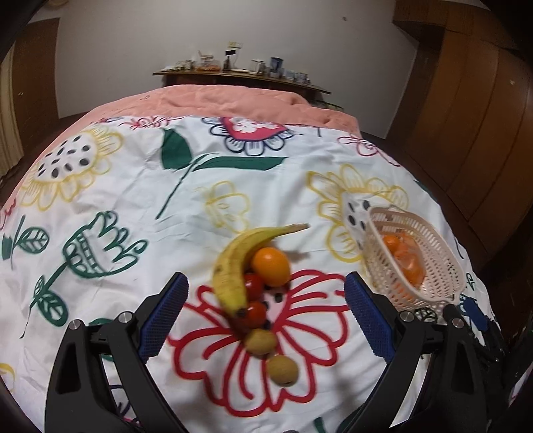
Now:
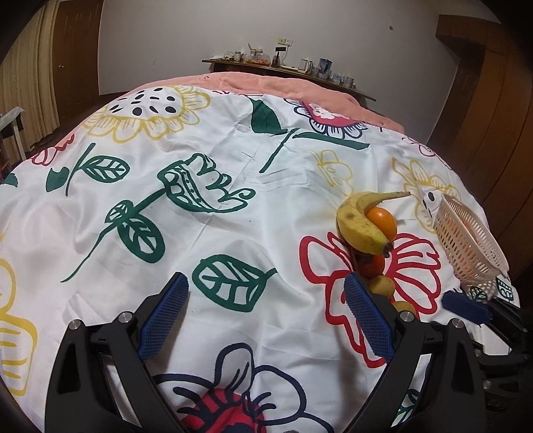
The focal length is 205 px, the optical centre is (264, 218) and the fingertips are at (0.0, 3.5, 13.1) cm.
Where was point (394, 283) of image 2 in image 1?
[274, 337]
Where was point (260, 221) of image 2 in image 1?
[143, 278]
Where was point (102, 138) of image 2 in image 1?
[30, 207]
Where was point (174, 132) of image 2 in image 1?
[85, 188]
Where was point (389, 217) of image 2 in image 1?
[278, 258]
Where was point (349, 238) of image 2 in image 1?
[217, 294]
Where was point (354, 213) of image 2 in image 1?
[223, 266]
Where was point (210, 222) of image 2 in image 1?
[102, 285]
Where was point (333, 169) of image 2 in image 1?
[227, 204]
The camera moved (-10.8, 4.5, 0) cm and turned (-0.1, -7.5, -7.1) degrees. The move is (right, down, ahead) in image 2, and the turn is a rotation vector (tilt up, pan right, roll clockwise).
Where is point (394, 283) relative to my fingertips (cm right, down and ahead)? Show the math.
In image 1: (274, 337)
Lens distortion: too large to triangulate
Depth ≈ 17.4 cm
Right of the camera ≈ 13.5 cm
Down from the camera ≈ 6.8 cm
From the fingertips = (right, down, depth) − fingertips = (13.5, 6.8, 17.4) − (0.0, 3.5, 13.1) = (13.5, 3.3, 4.3) cm
Between the fingers? no
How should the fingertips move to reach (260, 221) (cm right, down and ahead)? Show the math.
In image 1: (143, 278)
Lens distortion: too large to triangulate
Depth ≈ 20.4 cm
Right of the camera = (x − centre x) × depth / focal length = (260 − 264) × 20.4 / 205 = -0.4 cm
Down from the camera = (y − centre y) × depth / focal length = (221 − 218) × 20.4 / 205 = 0.3 cm
From the fingertips = (right, down, depth) − fingertips = (-0.4, 0.3, 20.4) − (0.0, 3.5, 13.1) = (-0.4, -3.2, 7.3) cm
Between the fingers? no
